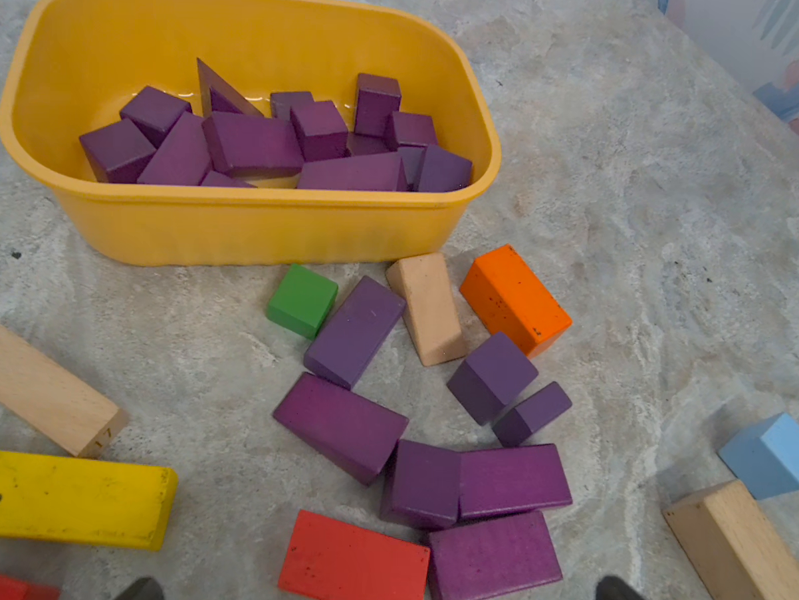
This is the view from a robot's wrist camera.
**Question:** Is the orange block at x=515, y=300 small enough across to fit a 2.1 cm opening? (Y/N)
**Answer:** N

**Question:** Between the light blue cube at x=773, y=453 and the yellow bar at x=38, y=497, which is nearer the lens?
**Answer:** yellow bar

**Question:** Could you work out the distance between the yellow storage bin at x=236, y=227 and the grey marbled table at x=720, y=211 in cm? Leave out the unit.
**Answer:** 39.3

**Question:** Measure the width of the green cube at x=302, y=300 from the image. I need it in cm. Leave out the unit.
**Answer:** 3.0

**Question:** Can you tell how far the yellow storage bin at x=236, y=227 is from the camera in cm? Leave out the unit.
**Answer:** 22.1

